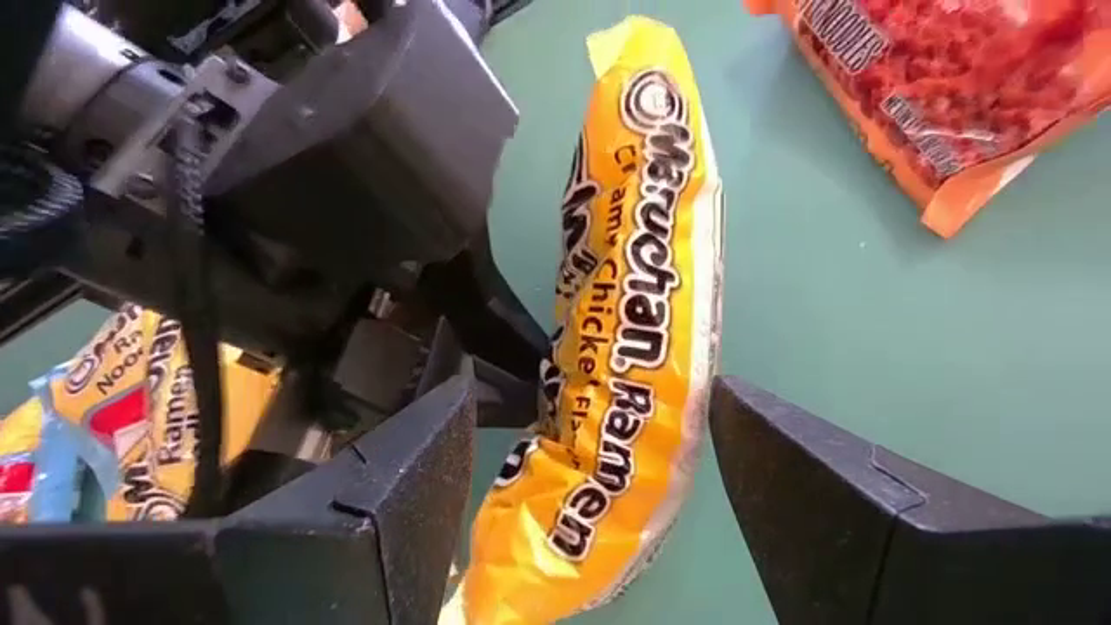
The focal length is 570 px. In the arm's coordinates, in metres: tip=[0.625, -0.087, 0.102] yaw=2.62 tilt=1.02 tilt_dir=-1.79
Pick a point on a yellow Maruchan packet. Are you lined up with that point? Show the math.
Yellow Maruchan packet: pixel (580, 506)
Going straight down, the gripper lands at: (610, 410)
Error right in the image ≈ -0.009 m
Error up in the image ≈ -0.016 m
Image right, in the arm's axes = (cos(yaw), sin(yaw)) = (cos(2.62), sin(2.62)) = (-0.867, 0.498)
Image up, in the arm's axes = (-sin(yaw), cos(yaw)) = (-0.498, -0.867)
Move = error right × image right + error up × image up = -0.009 × (-0.867, 0.498) + (-0.016) × (-0.498, -0.867) = (0.016, 0.009) m
Goal = tip + move = (0.625, -0.087) + (0.016, 0.009) = (0.641, -0.078) m
Length of the move = √(0.016² + 0.009²) = 0.018 m
Lined up (within 0.02 m)? 0.018 < 0.02, so yes
